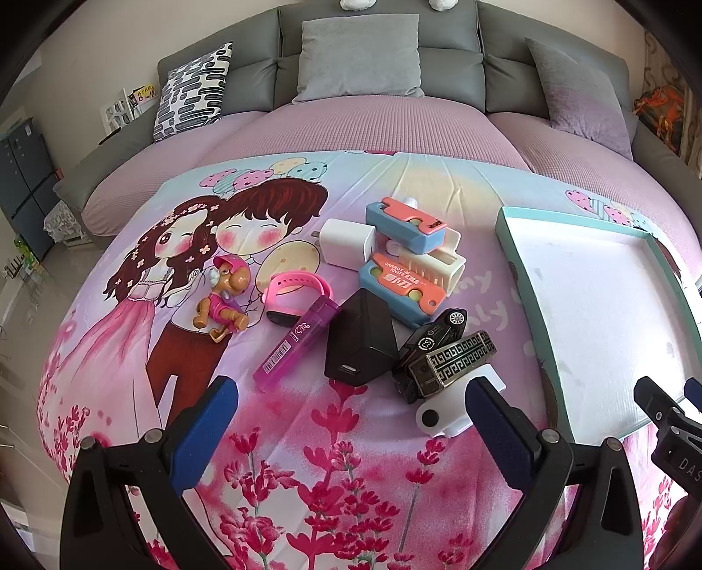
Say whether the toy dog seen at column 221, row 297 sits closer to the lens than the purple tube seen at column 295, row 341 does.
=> No.
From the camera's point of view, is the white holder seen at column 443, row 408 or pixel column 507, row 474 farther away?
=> The white holder seen at column 443, row 408.
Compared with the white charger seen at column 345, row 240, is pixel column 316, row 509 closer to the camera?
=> Yes.
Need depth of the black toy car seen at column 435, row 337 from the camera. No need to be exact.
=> 16 centimetres.
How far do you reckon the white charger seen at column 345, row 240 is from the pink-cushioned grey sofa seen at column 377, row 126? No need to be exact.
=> 40 centimetres.
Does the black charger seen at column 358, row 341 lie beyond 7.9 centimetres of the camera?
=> Yes.
